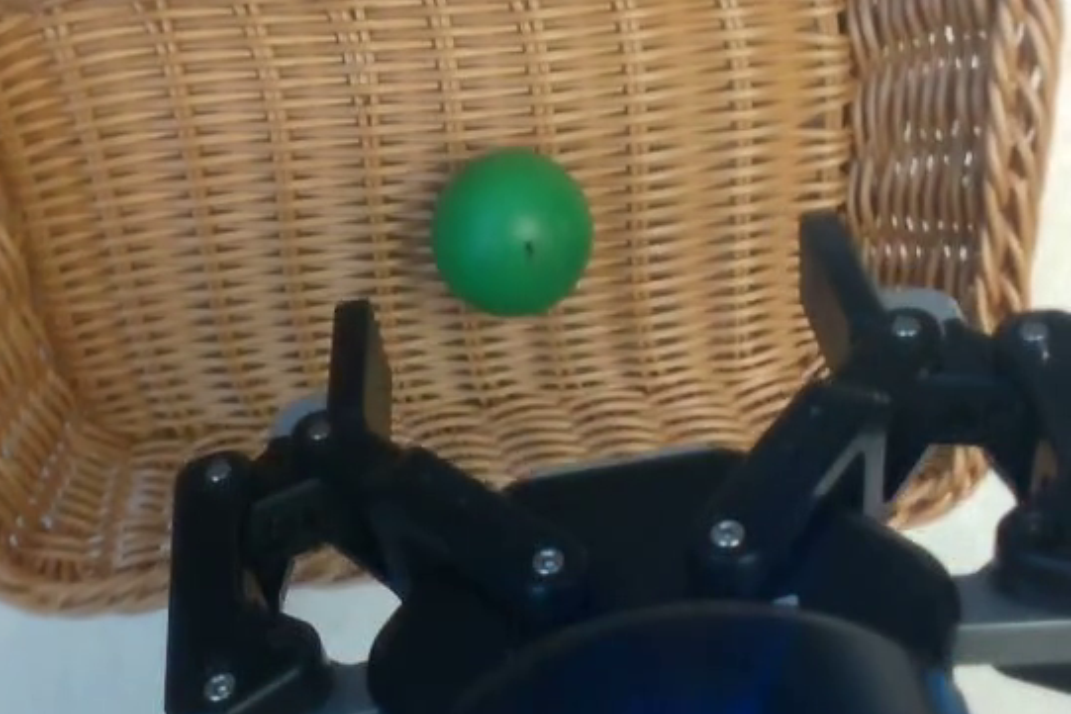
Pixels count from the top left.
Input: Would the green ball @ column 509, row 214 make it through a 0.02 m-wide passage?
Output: no
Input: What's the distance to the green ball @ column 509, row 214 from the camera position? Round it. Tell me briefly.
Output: The distance between the lens and the green ball @ column 509, row 214 is 13 in.
